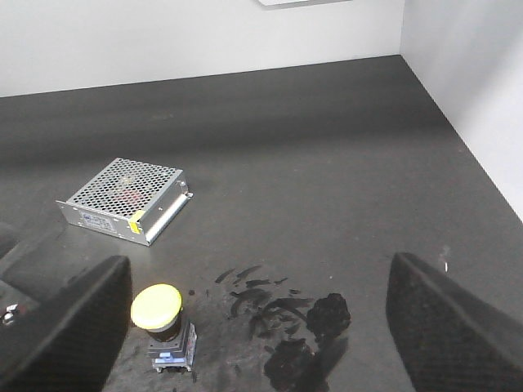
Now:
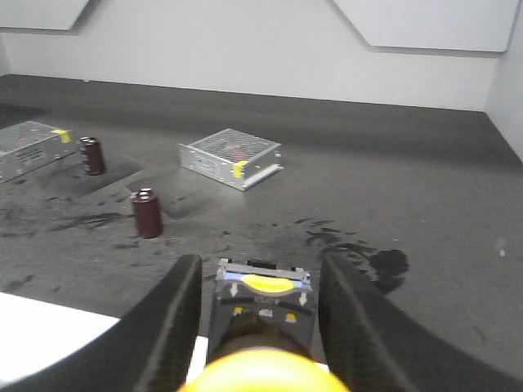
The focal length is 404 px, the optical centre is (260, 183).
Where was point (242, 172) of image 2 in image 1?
[139, 228]
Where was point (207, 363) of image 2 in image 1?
out of view
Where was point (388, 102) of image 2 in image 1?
[299, 62]
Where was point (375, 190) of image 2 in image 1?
[300, 203]
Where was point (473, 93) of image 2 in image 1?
[386, 35]
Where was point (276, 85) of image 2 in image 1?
[170, 66]
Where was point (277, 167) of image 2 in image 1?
[186, 196]
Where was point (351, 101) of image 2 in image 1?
[259, 69]
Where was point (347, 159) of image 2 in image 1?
[264, 161]
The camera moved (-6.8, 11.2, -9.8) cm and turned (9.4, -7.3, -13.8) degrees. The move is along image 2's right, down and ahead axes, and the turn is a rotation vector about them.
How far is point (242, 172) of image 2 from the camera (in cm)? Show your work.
In image 1: (139, 228)
Lens distortion: small
Without the rotation = (139, 228) rotated by (-9.4, 7.3, 13.8) degrees = (176, 270)
Shift in y = 270 - 172 = 98 px
Pixels from centre = 270 - 183 = 87 px
Depth = (focal length * move down - pixels from centre * move ahead) / shift = (404 * 11.2 - 87 * (-9.8)) / 98 = (4524.8 - (-852.6)) / 98 = 5377.4 / 98 = 54.9 cm
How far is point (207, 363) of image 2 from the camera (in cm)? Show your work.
In image 1: out of view, so can't triangulate
Depth ≈ 9.9 cm
